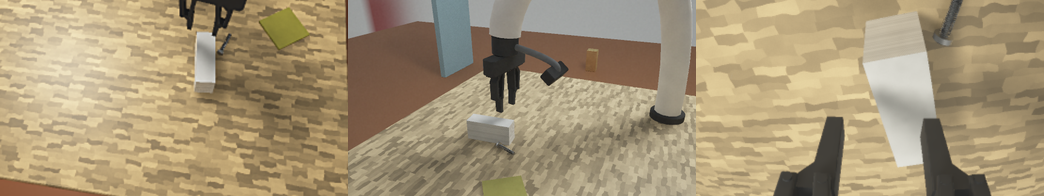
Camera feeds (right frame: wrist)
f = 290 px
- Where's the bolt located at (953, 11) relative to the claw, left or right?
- Right
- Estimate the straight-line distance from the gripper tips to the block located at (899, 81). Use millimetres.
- ~37 millimetres
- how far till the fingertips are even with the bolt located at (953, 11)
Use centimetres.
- ~7.5 centimetres
